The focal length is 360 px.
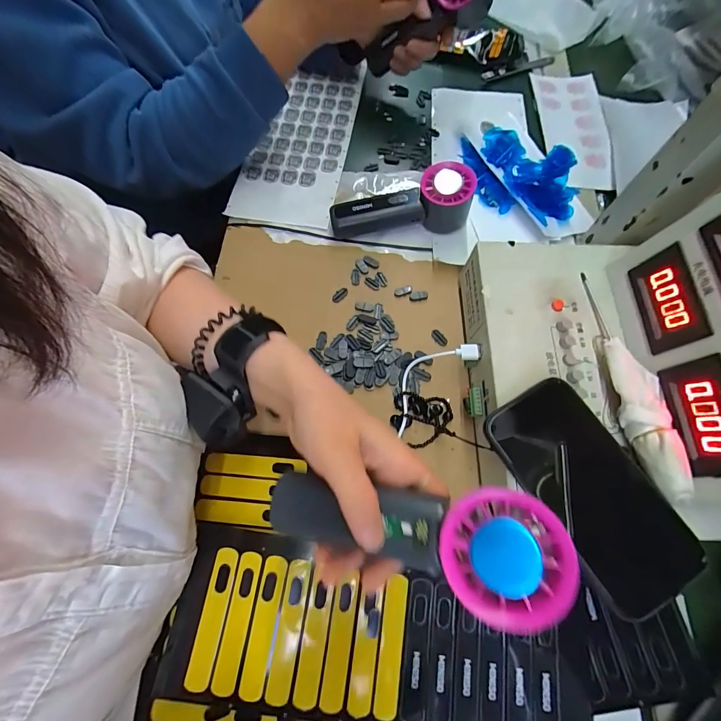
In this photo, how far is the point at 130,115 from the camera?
0.359m

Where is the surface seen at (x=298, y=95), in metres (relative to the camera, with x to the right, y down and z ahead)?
(-0.088, -0.374, 0.504)

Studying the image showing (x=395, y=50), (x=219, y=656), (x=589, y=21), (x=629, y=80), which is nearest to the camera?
(x=219, y=656)

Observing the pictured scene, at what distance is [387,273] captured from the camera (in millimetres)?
394

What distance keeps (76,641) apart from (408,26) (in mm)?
633

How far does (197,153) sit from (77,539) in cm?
38.2

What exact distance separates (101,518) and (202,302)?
7.15 inches

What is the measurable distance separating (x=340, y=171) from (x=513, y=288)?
0.277 meters

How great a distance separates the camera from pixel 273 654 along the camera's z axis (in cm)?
26.4

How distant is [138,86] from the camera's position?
14.07 inches

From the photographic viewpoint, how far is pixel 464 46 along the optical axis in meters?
0.559

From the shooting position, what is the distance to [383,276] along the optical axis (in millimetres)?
395

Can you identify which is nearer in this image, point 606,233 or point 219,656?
point 219,656

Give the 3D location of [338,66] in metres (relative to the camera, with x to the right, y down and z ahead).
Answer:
(-0.032, -0.421, 0.511)

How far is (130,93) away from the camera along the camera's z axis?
0.350 metres

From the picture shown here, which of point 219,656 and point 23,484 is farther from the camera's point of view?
point 219,656

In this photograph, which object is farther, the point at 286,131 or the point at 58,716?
the point at 286,131

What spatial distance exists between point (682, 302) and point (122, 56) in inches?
21.78

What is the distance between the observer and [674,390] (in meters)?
0.263

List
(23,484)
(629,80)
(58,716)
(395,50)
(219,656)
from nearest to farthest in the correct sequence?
(23,484), (58,716), (219,656), (395,50), (629,80)

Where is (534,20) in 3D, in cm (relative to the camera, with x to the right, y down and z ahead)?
(31.9, -62.5, 65.7)

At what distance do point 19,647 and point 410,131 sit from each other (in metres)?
0.595

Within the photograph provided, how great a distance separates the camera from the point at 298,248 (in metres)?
0.419
